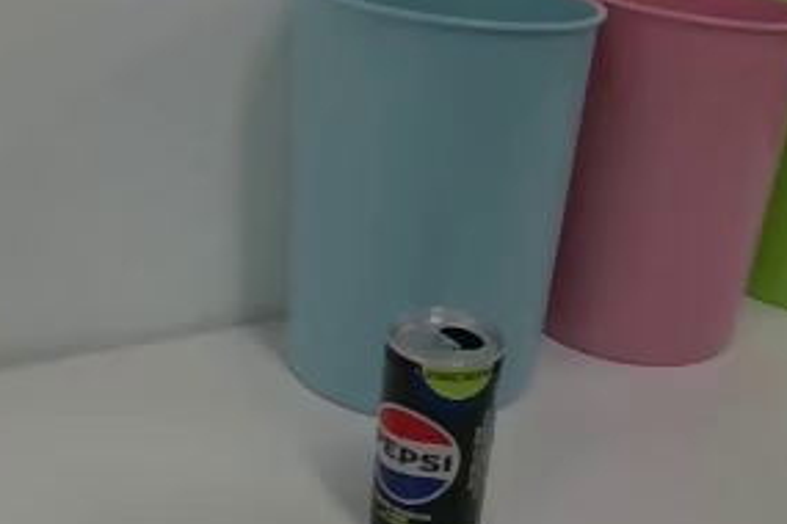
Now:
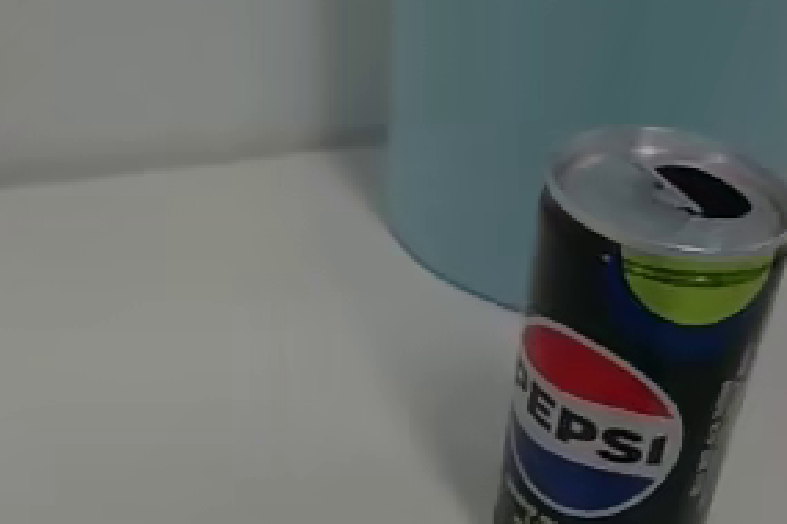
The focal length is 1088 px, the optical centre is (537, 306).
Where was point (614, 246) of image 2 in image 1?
[419, 365]
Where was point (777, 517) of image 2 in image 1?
[524, 511]
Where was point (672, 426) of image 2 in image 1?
[453, 450]
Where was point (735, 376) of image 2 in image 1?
[482, 424]
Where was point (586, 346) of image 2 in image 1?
[410, 413]
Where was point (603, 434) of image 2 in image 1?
[421, 457]
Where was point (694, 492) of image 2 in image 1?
[469, 487]
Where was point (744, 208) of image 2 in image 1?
[480, 343]
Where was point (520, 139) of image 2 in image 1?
[371, 313]
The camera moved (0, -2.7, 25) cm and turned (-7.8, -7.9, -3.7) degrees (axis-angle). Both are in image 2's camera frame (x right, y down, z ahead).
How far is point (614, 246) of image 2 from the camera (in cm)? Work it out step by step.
Match in image 1: (419, 365)
Lens distortion: small
Corrected for the turn = (419, 365) rotated by (7.8, 7.9, 3.7) degrees = (571, 214)
Disparity in x = 571 - 614 = -43 px
Pixels from centre = 571 - 537 = 34 px
Depth = (focal length * move right - pixels from centre * move ahead) / disparity = (1088 * 0 - 34 * 25) / (-43) = (0 - 850) / (-43) = -850 / (-43) = 19.8 cm
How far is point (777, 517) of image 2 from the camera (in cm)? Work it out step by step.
Match in image 1: (524, 511)
Lens distortion: small
Corrected for the turn = (524, 511) rotated by (7.8, 7.9, 3.7) degrees = (665, 365)
Disparity in y = 365 - 517 = -152 px
Pixels from centre = 365 - 306 = 59 px
Depth = (focal length * move down - pixels from centre * move ahead) / disparity = (1088 * (-2.7) - 59 * 25) / (-152) = (-2937.6 - 1475) / (-152) = -4412.6 / (-152) = 29.0 cm
